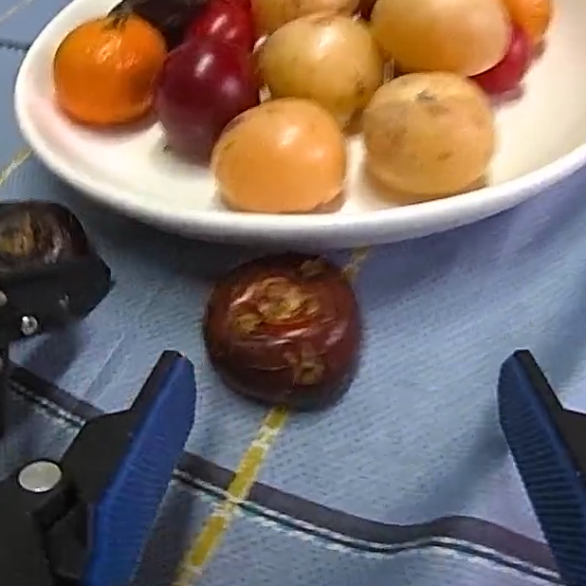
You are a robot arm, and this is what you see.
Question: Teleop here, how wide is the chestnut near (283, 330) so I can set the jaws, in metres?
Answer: 0.040 metres

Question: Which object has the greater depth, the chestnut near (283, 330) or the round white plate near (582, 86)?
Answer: the round white plate

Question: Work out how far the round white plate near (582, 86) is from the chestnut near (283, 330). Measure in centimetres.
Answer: 15.7 centimetres

